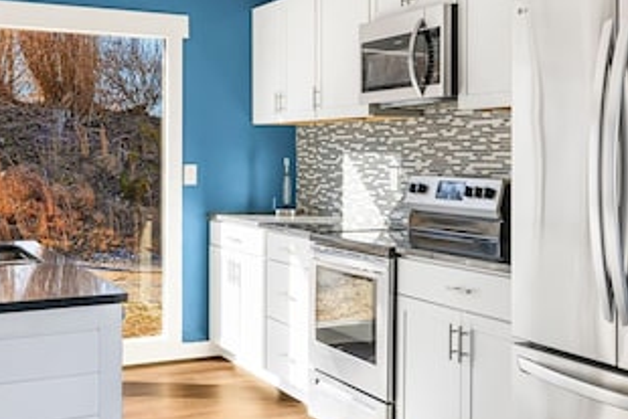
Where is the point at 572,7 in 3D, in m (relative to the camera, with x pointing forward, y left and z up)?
(2.48, -0.73, 0.57)

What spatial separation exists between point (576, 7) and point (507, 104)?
0.89m

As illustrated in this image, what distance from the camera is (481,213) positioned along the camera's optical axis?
3.40 metres

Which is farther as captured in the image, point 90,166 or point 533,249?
point 90,166

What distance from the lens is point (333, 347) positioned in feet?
13.4

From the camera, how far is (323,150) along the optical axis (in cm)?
550

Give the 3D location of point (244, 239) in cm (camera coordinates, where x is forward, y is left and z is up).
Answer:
(513, 39, -17)

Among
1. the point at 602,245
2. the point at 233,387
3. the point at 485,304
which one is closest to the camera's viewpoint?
the point at 602,245

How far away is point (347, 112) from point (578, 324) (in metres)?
2.26

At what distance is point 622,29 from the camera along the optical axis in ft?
7.55

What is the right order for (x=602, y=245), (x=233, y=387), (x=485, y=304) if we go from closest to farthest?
(x=602, y=245)
(x=485, y=304)
(x=233, y=387)

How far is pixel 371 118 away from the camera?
4526mm

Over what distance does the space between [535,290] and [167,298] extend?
326 cm

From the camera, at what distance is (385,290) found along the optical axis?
12.1 ft

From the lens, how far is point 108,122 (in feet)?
17.6

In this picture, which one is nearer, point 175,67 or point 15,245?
point 15,245

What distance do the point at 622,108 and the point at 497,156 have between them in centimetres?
164

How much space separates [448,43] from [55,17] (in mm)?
2529

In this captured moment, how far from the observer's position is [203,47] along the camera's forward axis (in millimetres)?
5542

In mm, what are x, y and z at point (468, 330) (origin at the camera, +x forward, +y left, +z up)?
(3228, -556, -434)

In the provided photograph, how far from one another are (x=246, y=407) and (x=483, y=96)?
2.05m

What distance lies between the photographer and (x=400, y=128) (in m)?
4.70

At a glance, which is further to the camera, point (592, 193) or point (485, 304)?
point (485, 304)
